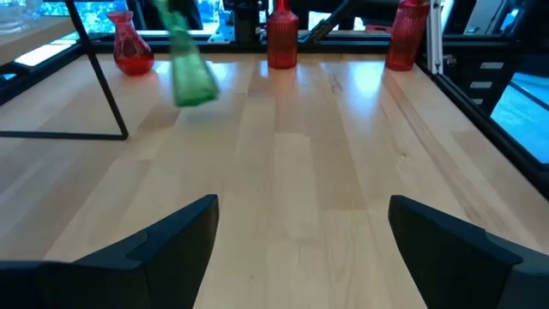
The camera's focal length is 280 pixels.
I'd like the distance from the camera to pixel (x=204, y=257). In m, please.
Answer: It's roughly 0.092 m from the lens.
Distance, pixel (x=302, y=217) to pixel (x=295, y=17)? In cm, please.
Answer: Best guess: 38.7 cm.
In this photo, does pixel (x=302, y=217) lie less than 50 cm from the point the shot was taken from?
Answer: Yes
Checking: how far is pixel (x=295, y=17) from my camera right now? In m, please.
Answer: That's 0.496 m.
